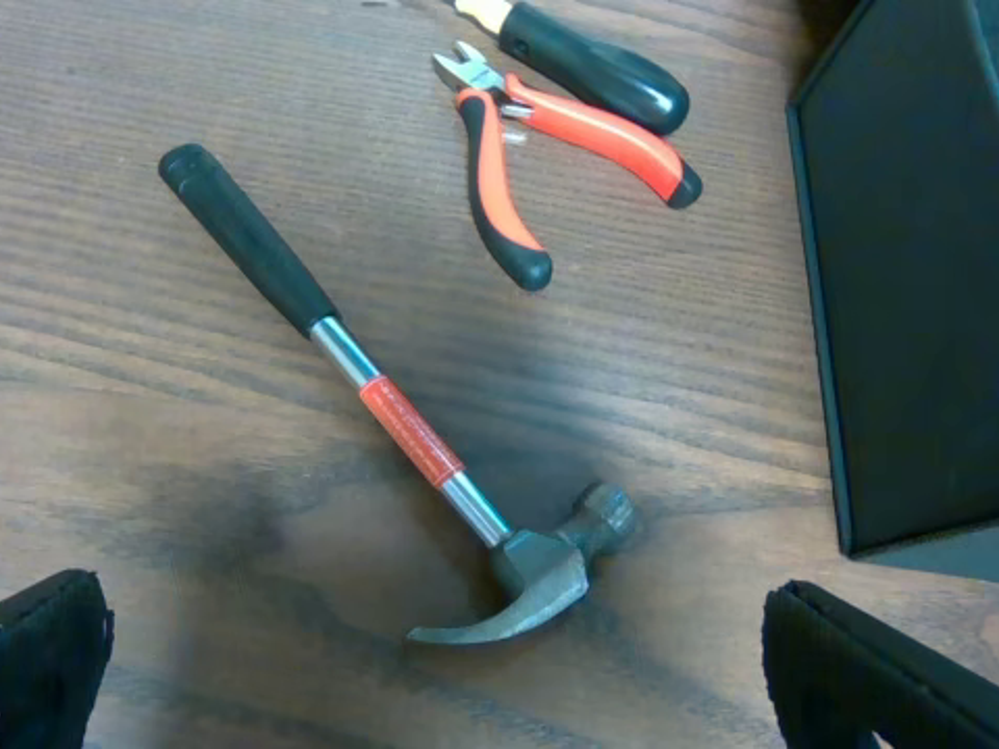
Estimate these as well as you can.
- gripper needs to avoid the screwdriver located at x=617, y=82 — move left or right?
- Left
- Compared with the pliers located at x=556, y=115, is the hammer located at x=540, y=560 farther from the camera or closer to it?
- Closer
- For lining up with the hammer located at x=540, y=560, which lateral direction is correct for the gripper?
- Right
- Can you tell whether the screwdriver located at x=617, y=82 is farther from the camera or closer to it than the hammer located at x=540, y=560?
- Farther
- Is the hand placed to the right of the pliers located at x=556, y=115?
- No
